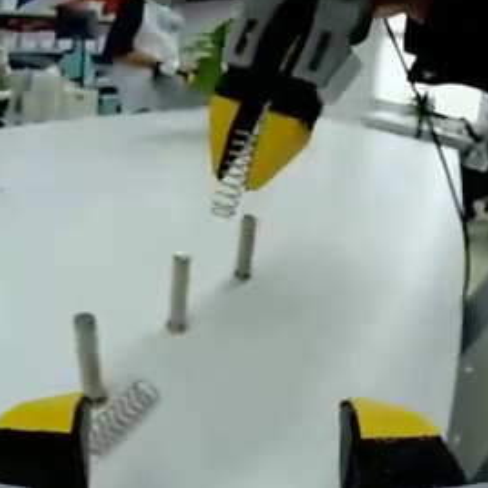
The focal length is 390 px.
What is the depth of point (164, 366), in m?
0.23
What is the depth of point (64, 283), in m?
0.31
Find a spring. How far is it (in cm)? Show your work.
Pixel: (232, 188)
Opposite edges: (223, 217), (246, 133)
Span in the image = √((246 − 223)² + (217 − 133)²) = 87 px
Actual span ≈ 5.2 cm
Depth = focal length × actual span ÷ span in the image = 390 × 5.2 ÷ 87 = 23.3 cm
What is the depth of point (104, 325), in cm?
26.1
